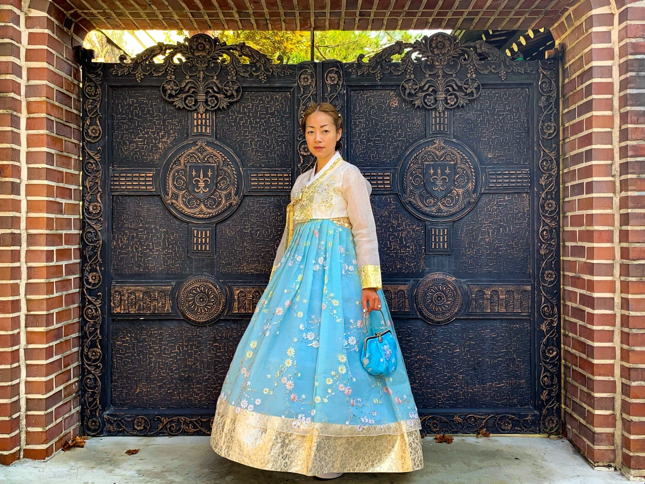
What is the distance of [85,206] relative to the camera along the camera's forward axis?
3.61 metres

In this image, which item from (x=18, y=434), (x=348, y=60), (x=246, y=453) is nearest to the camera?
(x=246, y=453)

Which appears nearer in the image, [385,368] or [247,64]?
[385,368]

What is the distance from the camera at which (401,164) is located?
3615 mm

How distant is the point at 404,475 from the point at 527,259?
5.67ft

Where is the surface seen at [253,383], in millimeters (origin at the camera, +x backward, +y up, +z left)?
(-2701, -761, 369)

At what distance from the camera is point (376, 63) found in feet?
11.9

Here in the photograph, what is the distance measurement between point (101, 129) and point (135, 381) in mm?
1833

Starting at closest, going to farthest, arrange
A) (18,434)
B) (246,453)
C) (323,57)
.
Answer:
1. (246,453)
2. (18,434)
3. (323,57)

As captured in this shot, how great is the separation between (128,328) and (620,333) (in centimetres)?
325

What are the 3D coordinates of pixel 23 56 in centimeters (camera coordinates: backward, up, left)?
(-319, 117, 189)

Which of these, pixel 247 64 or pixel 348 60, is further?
pixel 348 60

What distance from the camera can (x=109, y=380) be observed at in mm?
3631

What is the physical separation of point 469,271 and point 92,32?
3.45 meters

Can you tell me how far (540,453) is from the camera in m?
3.27

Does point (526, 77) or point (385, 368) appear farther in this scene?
point (526, 77)

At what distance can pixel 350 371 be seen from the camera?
270 centimetres

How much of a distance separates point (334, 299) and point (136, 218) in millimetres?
1739

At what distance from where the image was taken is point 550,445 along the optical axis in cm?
340

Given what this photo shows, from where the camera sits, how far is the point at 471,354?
11.9 feet

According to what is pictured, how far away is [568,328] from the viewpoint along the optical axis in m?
3.47

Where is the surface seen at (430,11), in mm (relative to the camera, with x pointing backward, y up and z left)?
(-3506, 1601, -755)

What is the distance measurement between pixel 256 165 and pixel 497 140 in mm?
1750
